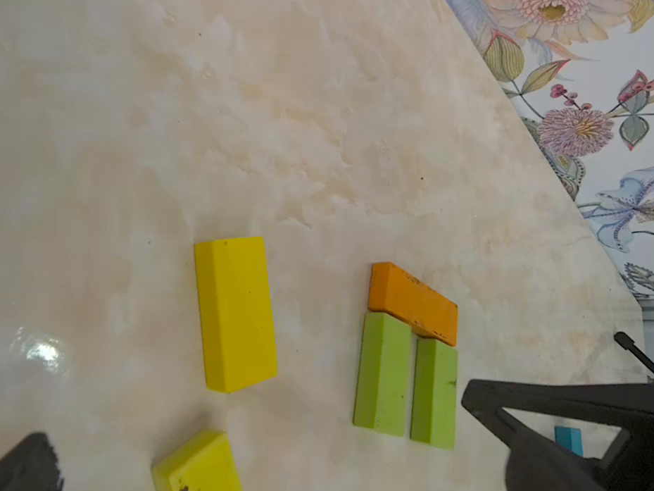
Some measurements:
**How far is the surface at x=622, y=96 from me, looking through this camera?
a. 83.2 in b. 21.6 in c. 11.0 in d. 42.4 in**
b

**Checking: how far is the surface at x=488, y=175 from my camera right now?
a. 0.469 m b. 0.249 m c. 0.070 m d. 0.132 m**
a

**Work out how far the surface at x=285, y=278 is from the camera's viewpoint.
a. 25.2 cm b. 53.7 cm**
a

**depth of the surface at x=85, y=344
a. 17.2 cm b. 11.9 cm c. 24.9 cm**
a

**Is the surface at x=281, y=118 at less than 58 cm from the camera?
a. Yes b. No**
a

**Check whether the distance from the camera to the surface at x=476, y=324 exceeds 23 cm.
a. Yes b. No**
a

